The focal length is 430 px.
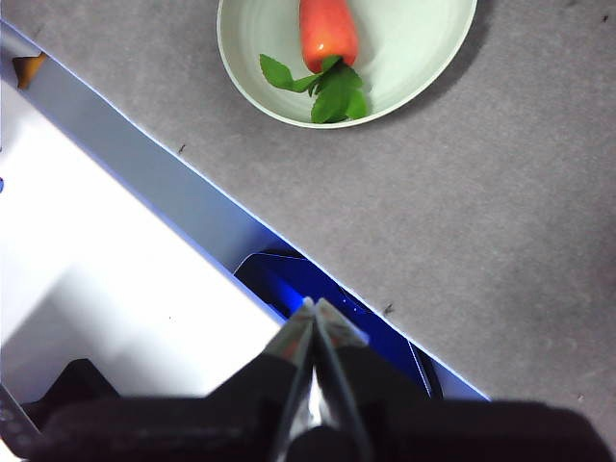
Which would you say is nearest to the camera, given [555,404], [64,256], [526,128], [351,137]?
[555,404]

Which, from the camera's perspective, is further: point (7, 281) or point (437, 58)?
point (7, 281)

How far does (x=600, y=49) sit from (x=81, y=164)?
0.43 metres

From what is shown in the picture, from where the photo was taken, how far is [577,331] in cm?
27.6

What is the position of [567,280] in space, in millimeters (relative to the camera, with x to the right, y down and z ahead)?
(162, 33, 281)

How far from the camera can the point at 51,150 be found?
1.374 ft

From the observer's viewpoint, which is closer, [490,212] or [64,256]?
[490,212]

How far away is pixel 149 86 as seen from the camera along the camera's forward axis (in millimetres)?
393

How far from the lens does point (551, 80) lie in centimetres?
30.2

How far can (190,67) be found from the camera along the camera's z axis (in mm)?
385

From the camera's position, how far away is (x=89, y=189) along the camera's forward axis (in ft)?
1.31

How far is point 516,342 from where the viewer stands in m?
0.28

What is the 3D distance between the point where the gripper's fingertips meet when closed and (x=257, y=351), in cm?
21.9

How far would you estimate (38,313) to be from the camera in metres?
0.40

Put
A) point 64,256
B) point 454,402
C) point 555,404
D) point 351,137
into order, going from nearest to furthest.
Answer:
1. point 454,402
2. point 555,404
3. point 351,137
4. point 64,256

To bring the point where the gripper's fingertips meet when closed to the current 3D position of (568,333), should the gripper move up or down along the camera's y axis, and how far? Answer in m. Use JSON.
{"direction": "down", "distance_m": 0.040}

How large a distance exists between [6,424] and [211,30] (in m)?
0.35

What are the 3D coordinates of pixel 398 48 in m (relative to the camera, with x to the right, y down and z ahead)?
(0.064, -0.139, 0.334)

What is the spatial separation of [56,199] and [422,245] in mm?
336

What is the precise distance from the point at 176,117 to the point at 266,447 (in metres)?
0.36

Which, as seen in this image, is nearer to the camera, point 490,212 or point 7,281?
point 490,212

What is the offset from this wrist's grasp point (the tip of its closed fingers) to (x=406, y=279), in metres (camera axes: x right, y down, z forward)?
(0.065, 0.010, 0.175)

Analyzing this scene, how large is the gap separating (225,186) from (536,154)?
233mm

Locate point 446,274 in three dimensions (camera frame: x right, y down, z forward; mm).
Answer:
(91, 31, 302)

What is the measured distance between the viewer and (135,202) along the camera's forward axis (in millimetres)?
385

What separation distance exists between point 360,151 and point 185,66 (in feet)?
0.59

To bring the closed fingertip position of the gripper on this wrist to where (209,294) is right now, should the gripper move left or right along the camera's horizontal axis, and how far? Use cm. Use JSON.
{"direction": "left", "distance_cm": 8.7}
